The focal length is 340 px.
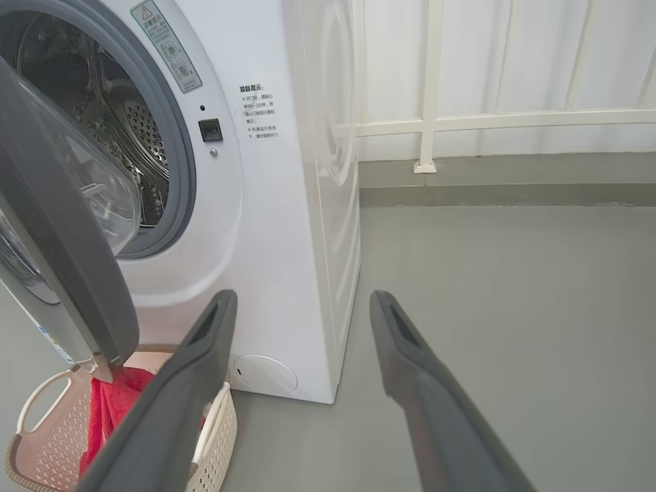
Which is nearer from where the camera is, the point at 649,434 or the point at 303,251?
the point at 303,251

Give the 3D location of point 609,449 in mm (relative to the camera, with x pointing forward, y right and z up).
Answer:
(446, 360, -260)

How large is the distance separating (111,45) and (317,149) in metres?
0.213

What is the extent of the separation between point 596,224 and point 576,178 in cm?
15.1

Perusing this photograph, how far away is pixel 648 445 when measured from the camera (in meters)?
0.445

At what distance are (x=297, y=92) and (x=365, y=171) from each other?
87.9cm

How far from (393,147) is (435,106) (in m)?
0.181

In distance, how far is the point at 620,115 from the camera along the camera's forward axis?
37.21 inches

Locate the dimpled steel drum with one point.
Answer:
(128, 116)

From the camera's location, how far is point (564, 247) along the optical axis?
0.834 metres

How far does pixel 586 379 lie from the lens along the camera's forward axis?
535 mm

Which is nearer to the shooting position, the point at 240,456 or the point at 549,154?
the point at 240,456

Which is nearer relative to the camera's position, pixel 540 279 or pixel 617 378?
pixel 617 378

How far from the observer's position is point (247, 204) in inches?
13.12

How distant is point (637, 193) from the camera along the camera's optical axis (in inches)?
37.53

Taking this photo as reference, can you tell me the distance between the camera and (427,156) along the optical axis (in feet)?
3.447

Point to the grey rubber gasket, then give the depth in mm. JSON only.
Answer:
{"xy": [176, 170], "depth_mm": 340}

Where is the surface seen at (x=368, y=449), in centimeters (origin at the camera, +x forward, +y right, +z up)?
(46.2, 5.5, -28.1)

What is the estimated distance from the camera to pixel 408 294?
28.63 inches
